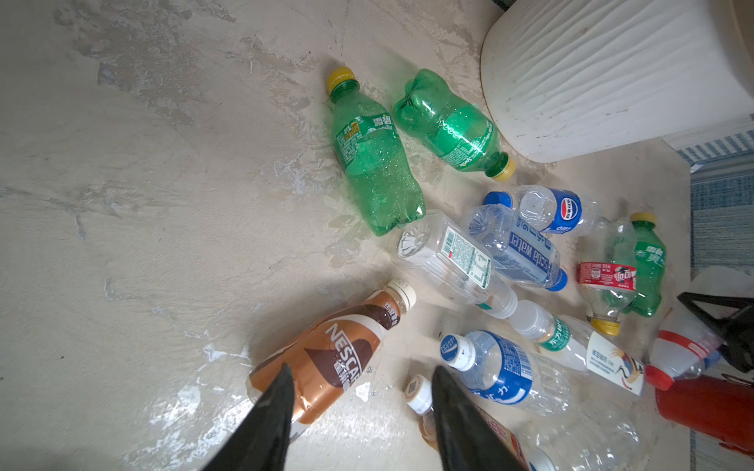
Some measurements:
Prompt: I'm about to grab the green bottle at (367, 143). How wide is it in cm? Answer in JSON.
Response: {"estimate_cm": 5.8}

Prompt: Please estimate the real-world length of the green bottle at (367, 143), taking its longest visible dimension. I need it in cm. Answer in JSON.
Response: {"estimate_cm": 15.8}

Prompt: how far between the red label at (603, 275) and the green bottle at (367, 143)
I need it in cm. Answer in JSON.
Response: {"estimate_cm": 39.7}

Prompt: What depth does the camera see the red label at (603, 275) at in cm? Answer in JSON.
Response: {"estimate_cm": 38.0}

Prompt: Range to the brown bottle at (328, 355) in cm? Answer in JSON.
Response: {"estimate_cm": 20.6}

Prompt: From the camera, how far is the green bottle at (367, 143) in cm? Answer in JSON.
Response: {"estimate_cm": 23.3}

